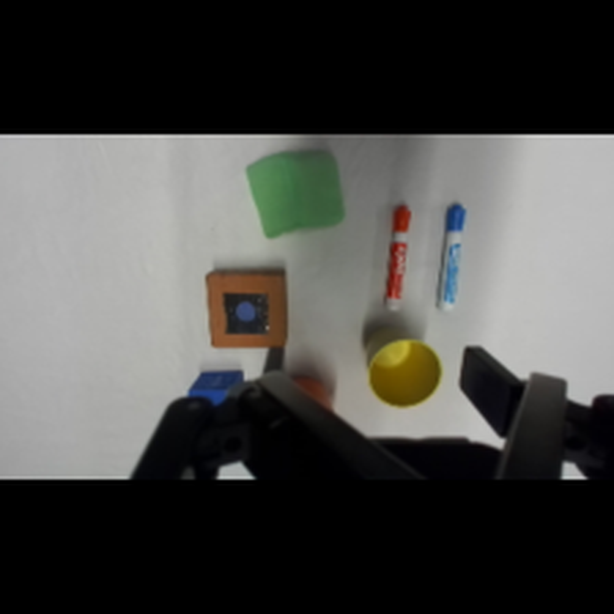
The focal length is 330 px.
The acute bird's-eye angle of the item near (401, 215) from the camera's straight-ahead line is 2°.
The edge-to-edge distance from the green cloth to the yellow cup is 13.9 cm.
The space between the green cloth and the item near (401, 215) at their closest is 5.9 cm.
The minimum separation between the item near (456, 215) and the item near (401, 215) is 4.6 cm.
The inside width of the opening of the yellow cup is 7.5 cm.
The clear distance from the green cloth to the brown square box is 4.3 cm.
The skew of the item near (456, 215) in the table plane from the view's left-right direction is 90°.
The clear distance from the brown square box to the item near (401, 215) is 12.4 cm.
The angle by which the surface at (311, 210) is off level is 21°.
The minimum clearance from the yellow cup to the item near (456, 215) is 4.8 cm.
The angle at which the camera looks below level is 77°.
